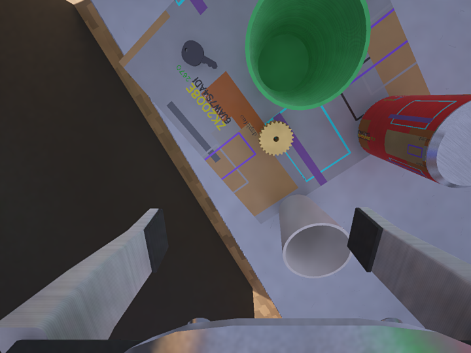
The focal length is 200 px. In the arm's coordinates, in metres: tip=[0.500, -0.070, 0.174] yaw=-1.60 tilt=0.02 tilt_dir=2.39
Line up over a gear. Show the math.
Gear: pixel (279, 141)
Where the gripper would land: (247, 147)
Error right in the picture ~ 0.040 m
Error up in the picture ~ 0.012 m
Picture right, in the arm's axes = (cos(yaw), sin(yaw)) = (cos(-1.60), sin(-1.60)) = (-0.029, -1.000)
Picture up, in the arm's axes = (-sin(yaw), cos(yaw)) = (1.000, -0.029)
Move = error right * picture right + error up * picture up = 0.040 * (-0.029, -1.000) + 0.012 * (1.000, -0.029) = (0.011, -0.040) m
Goal = tip + move = (0.500, -0.070) + (0.011, -0.040) = (0.511, -0.110) m
Length of the move = sqrt(0.011**2 + (-0.040)**2) = 0.041 m
Lined up before the move (within 0.02 m)? 0.041 >= 0.02, so no
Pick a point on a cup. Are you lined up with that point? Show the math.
Cup: pixel (306, 49)
Where the gripper would land: (247, 147)
Error right in the picture ~ 0.064 m
Error up in the picture ~ 0.113 m
Picture right, in the arm's axes = (cos(yaw), sin(yaw)) = (cos(-1.60), sin(-1.60)) = (-0.029, -1.000)
Picture up, in the arm's axes = (-sin(yaw), cos(yaw)) = (1.000, -0.029)
Move = error right * picture right + error up * picture up = 0.064 * (-0.029, -1.000) + 0.113 * (1.000, -0.029) = (0.111, -0.067) m
Goal = tip + move = (0.500, -0.070) + (0.111, -0.067) = (0.611, -0.137) m
Length of the move = sqrt(0.111**2 + (-0.067)**2) = 0.130 m
Lined up (within 0.02 m)? 0.130 >= 0.02, so no
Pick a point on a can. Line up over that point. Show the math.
Can: pixel (422, 135)
Where the gripper would land: (247, 147)
Error right in the picture ~ 0.139 m
Error up in the picture ~ 0.033 m
Picture right, in the arm's axes = (cos(yaw), sin(yaw)) = (cos(-1.60), sin(-1.60)) = (-0.029, -1.000)
Picture up, in the arm's axes = (-sin(yaw), cos(yaw)) = (1.000, -0.029)
Move = error right * picture right + error up * picture up = 0.139 * (-0.029, -1.000) + 0.033 * (1.000, -0.029) = (0.029, -0.140) m
Goal = tip + move = (0.500, -0.070) + (0.029, -0.140) = (0.529, -0.210) m
Length of the move = sqrt(0.029**2 + (-0.140)**2) = 0.143 m
Lined up before the move (within 0.02 m)? 0.143 >= 0.02, so no
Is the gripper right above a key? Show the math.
Key: pixel (195, 55)
Where the gripper would land: (247, 147)
Error right in the picture ~ -0.060 m
Error up in the picture ~ 0.108 m
Picture right, in the arm's axes = (cos(yaw), sin(yaw)) = (cos(-1.60), sin(-1.60)) = (-0.029, -1.000)
Picture up, in the arm's axes = (-sin(yaw), cos(yaw)) = (1.000, -0.029)
Move = error right * picture right + error up * picture up = -0.060 * (-0.029, -1.000) + 0.108 * (1.000, -0.029) = (0.110, 0.057) m
Goal = tip + move = (0.500, -0.070) + (0.110, 0.057) = (0.610, -0.013) m
Length of the move = sqrt(0.110**2 + 0.057**2) = 0.124 m
Lined up (within 0.02 m)? 0.124 >= 0.02, so no
